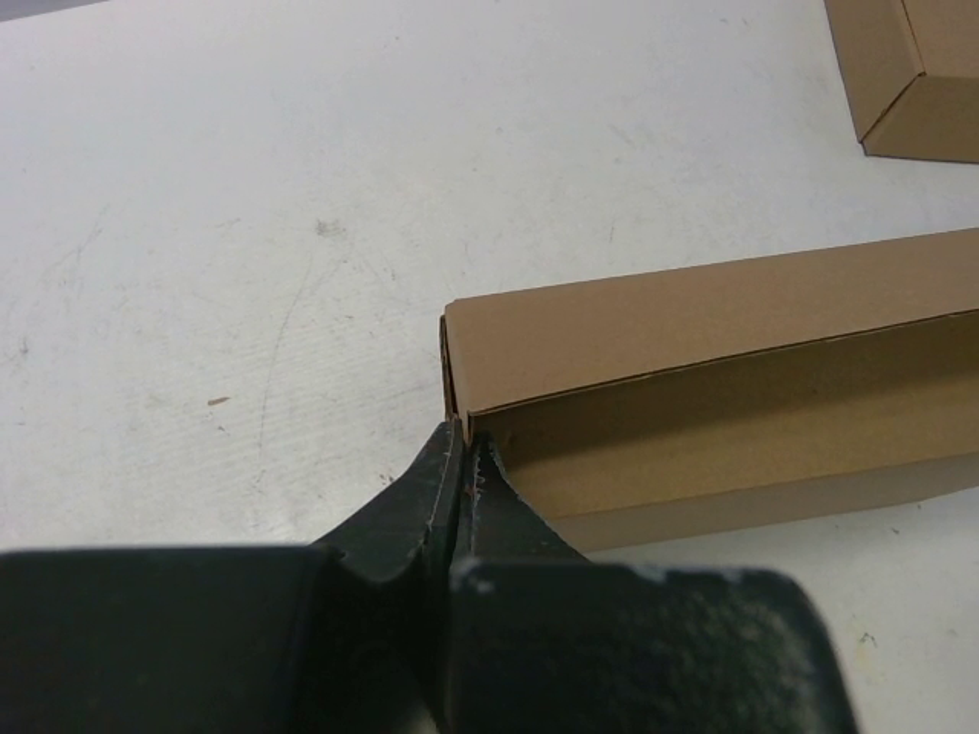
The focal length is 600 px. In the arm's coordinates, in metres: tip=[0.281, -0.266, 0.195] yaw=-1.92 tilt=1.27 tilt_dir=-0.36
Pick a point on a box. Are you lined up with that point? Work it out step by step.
Box: at (675, 404)
Where the gripper would land if it went straight down: (466, 443)
Gap right in the image ≈ 0.057 m
Gap up in the image ≈ 0.014 m
Image right, in the arm's axes = (cos(yaw), sin(yaw)) = (cos(-1.92), sin(-1.92)) = (-0.342, -0.940)
Image up, in the arm's axes = (-sin(yaw), cos(yaw)) = (0.940, -0.342)
Move = gap right × image right + gap up × image up = 0.057 × (-0.342, -0.940) + 0.014 × (0.940, -0.342) = (-0.006, -0.058) m
Goal = tip + move = (0.281, -0.266) + (-0.006, -0.058) = (0.275, -0.324) m
Length of the move = √((-0.006)² + (-0.058)²) = 0.058 m
Lined up (within 0.02 m)? 0.058 ≥ 0.02, so no
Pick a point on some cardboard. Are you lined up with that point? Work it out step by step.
Cardboard: at (909, 52)
Where the gripper would land if it went straight down: (466, 443)
Gap right in the image ≈ 0.275 m
Gap up in the image ≈ 0.296 m
Image right, in the arm's axes = (cos(yaw), sin(yaw)) = (cos(-1.92), sin(-1.92)) = (-0.342, -0.940)
Image up, in the arm's axes = (-sin(yaw), cos(yaw)) = (0.940, -0.342)
Move = gap right × image right + gap up × image up = 0.275 × (-0.342, -0.940) + 0.296 × (0.940, -0.342) = (0.184, -0.360) m
Goal = tip + move = (0.281, -0.266) + (0.184, -0.360) = (0.465, -0.626) m
Length of the move = √(0.184² + (-0.360)²) = 0.404 m
Lined up (within 0.02 m)? 0.404 ≥ 0.02, so no
